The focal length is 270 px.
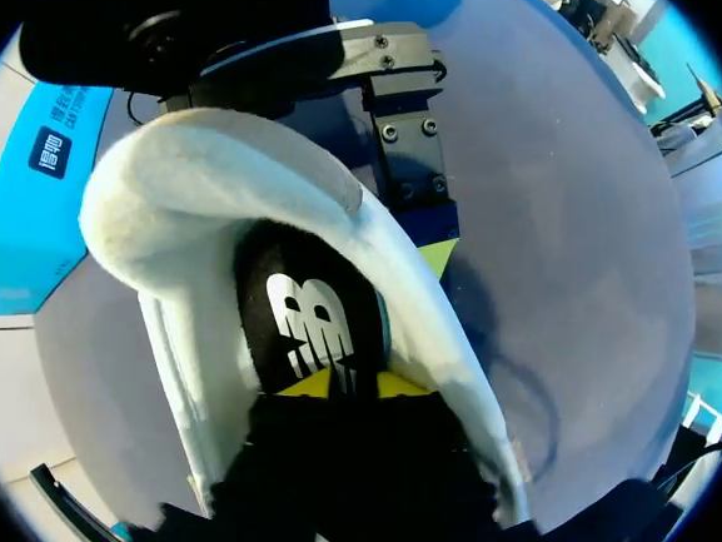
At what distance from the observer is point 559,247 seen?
132 millimetres

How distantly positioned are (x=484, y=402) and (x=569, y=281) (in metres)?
0.123

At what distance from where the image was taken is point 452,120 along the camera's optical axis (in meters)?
0.142

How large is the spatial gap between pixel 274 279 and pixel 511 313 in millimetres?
125

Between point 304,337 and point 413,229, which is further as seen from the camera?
point 304,337

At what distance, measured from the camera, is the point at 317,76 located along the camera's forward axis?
62 millimetres

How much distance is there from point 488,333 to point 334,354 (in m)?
0.086

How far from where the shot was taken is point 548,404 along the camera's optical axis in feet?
0.411

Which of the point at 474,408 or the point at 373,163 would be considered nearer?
the point at 474,408

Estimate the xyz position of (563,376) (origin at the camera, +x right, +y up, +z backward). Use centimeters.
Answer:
(13.4, -6.9, -12.6)

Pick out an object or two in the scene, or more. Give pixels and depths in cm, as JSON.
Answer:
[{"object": "dark insole", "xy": [313, 324], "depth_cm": 10.4}]

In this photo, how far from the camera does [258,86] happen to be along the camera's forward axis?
64 mm

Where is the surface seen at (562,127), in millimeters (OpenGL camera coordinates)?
(156, 110, -137)

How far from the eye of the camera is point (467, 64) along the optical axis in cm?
14.5

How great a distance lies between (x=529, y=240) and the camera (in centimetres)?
13.4

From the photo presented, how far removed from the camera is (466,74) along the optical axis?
0.144 m

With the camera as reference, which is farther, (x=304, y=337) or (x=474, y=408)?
(x=304, y=337)

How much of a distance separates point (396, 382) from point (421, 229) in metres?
0.055
